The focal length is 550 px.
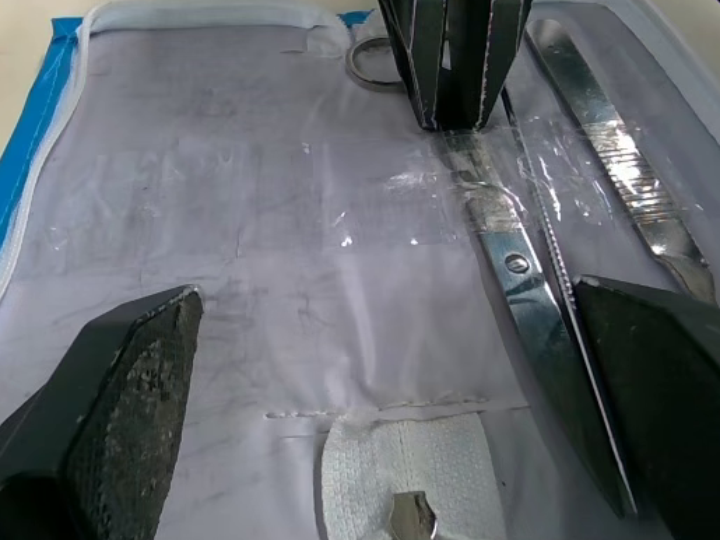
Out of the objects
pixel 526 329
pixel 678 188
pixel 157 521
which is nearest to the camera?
pixel 157 521

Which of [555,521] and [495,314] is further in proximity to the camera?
[495,314]

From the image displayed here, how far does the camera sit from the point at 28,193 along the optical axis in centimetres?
12.3

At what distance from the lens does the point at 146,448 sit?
72 millimetres

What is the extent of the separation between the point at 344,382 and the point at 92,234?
2.51 inches

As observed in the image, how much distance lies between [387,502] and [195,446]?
0.032m

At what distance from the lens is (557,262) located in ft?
0.364

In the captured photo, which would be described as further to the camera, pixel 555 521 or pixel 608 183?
pixel 608 183

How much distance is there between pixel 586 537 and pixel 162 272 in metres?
0.086

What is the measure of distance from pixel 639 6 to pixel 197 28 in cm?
13.8

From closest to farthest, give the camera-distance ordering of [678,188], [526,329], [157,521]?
[157,521], [526,329], [678,188]

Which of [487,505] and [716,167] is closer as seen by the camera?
[487,505]

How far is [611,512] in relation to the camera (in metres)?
0.084

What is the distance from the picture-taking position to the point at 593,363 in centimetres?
9.7

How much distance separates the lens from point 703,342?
7.0 centimetres

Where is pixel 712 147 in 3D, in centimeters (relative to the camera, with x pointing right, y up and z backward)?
(8.2, 2.9, -13.1)

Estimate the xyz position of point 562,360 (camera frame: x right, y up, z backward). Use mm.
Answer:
(35, -16, -98)

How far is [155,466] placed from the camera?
0.077 metres

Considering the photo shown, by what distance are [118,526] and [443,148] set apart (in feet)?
0.329

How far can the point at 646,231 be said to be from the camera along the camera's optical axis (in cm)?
11.6

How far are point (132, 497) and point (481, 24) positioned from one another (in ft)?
0.377

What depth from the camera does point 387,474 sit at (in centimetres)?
8.8

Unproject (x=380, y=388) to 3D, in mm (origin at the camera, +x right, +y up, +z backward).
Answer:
(3, -20, -96)
